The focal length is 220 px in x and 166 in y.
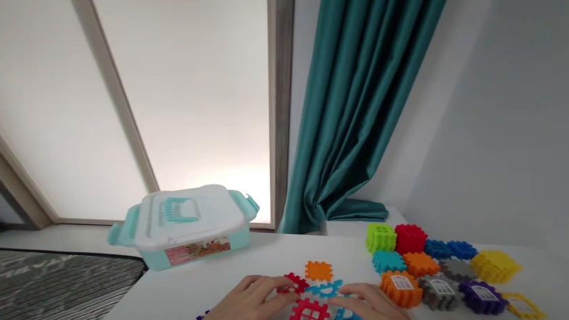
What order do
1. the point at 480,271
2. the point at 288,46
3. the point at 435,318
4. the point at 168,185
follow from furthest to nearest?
the point at 168,185 > the point at 288,46 > the point at 480,271 > the point at 435,318

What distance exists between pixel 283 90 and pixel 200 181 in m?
0.897

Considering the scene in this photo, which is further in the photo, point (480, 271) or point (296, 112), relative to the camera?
point (296, 112)

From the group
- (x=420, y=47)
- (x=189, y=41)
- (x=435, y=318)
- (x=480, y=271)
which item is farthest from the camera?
(x=189, y=41)

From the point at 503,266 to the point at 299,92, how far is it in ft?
3.109

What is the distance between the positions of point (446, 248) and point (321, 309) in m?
0.357

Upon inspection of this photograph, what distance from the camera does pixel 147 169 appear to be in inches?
52.48

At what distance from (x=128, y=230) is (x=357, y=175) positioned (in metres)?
0.903

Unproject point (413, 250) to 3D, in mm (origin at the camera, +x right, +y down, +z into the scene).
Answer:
(277, 258, 432)

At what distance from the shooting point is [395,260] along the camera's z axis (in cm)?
40.0

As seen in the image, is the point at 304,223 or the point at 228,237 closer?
the point at 228,237

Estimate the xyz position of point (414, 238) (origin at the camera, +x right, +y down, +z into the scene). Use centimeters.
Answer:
(27.9, 22.4, 43.5)

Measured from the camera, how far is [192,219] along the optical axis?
0.418m

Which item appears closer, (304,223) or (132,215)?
(132,215)

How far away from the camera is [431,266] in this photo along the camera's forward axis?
1.262 feet

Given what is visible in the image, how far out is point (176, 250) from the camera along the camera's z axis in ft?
1.338

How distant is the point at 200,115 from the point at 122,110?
1.172 ft

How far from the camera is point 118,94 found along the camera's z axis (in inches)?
43.87

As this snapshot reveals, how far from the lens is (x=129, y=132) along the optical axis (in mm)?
1220

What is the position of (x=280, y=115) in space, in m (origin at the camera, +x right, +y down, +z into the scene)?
(-0.015, -0.257, 1.013)

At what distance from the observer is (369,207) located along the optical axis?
3.741 feet

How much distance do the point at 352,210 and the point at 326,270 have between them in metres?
0.800

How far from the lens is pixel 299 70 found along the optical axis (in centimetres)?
92.8
